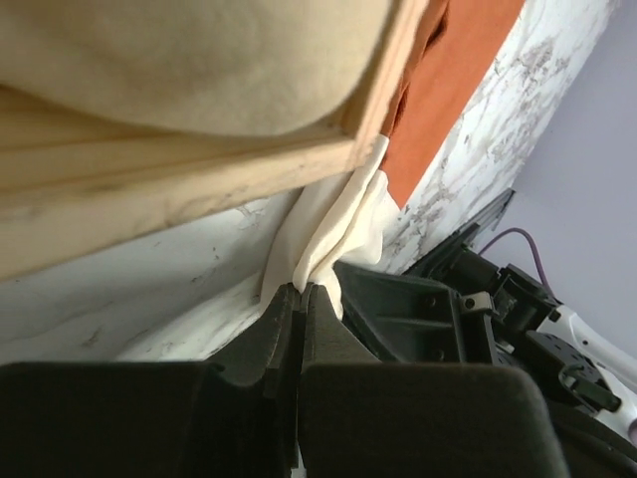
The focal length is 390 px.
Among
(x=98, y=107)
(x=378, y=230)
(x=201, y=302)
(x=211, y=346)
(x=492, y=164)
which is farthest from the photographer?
(x=492, y=164)

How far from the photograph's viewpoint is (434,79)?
0.19 m

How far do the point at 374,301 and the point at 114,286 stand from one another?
0.13m

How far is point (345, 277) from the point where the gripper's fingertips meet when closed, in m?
0.05

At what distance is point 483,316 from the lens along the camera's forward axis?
0.22 meters

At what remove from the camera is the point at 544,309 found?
447 millimetres

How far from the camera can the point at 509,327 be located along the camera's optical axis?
470 mm

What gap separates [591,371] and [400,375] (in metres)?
0.35

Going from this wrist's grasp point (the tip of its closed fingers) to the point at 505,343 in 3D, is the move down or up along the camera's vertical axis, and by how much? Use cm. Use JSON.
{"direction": "down", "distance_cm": 10.2}

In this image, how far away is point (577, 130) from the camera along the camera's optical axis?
64.9cm

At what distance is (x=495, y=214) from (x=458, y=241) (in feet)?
0.88

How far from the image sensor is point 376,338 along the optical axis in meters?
0.19

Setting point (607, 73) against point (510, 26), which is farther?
point (607, 73)

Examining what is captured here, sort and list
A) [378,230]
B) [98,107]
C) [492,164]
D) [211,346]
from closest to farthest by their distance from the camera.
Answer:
[98,107], [211,346], [378,230], [492,164]

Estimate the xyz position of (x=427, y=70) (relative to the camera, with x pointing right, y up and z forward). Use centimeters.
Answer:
(5.0, 8.2, 18.3)

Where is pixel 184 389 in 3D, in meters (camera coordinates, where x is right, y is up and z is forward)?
(-0.011, -0.012, 0.032)

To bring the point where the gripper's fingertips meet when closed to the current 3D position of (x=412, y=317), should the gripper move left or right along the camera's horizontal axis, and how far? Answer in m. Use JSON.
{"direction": "right", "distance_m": 0.058}

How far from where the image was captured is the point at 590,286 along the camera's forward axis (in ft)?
2.35

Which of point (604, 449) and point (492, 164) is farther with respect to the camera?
point (492, 164)

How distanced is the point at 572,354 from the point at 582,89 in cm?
51.4

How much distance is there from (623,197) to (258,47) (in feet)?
2.62

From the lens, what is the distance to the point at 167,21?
0.03 m

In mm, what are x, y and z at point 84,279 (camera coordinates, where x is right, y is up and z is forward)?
(-58, -9, 94)

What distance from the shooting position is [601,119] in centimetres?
62.5

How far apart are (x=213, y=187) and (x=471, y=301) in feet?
0.71

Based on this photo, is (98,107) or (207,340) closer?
(98,107)

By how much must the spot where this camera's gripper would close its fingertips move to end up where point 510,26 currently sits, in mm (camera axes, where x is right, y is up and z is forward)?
(119, 149, 81)
